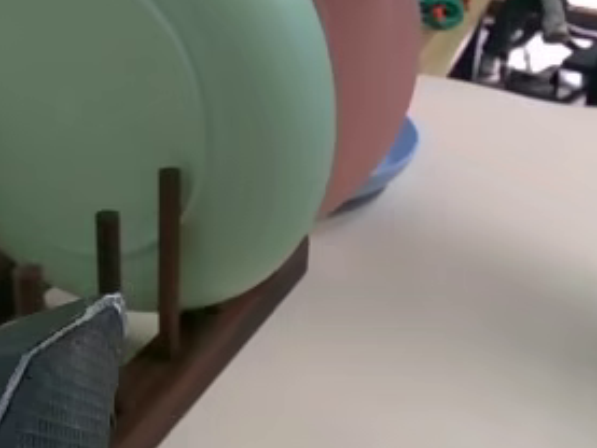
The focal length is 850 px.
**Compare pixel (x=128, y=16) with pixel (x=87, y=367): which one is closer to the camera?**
Pixel (x=87, y=367)

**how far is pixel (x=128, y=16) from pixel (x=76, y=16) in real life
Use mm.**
20 mm

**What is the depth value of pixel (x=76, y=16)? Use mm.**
289 mm

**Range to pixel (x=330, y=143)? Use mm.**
306 mm

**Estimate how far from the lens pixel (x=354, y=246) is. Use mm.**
425 mm

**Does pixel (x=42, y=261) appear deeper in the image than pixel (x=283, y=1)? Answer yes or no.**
Yes

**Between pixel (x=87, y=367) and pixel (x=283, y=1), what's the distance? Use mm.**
208 mm

